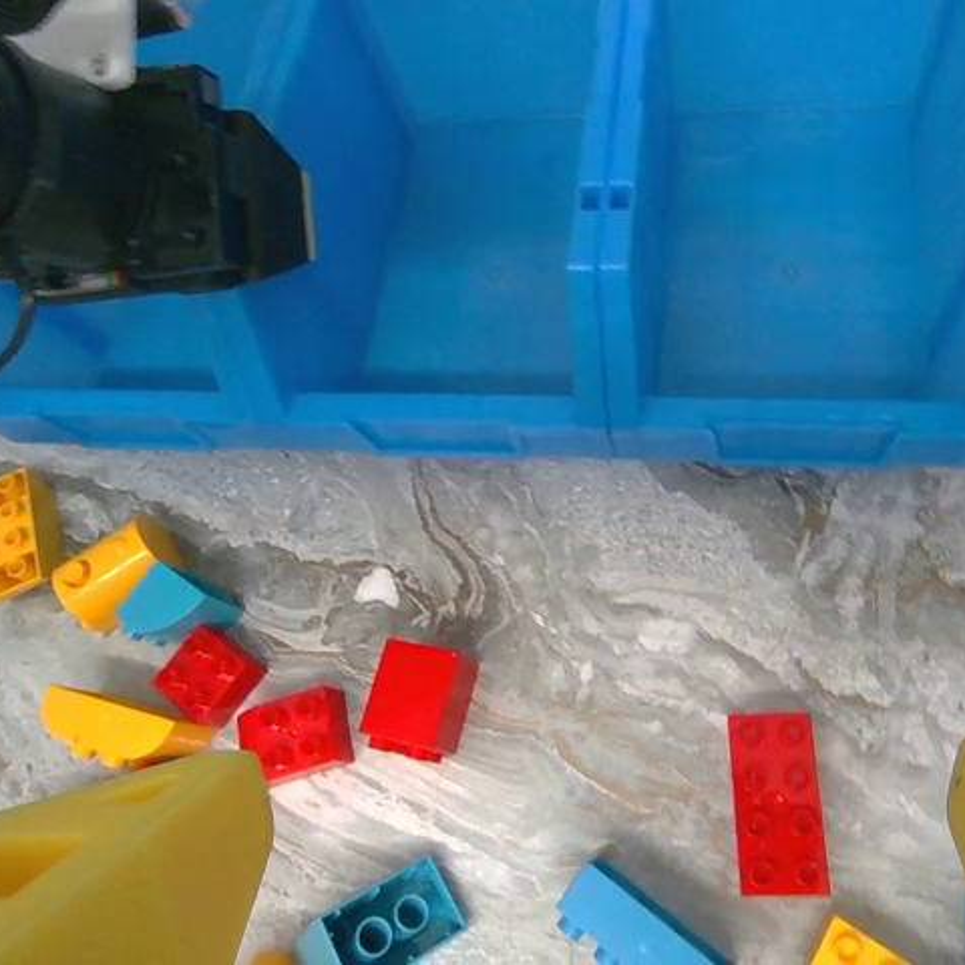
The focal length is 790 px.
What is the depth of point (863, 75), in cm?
39.4
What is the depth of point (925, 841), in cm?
29.3
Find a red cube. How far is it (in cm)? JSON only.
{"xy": [419, 698], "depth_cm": 30.6}
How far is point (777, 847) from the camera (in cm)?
28.2
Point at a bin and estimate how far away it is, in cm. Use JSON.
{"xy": [819, 202], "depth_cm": 39.7}
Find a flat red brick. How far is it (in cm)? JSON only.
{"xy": [781, 803], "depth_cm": 28.7}
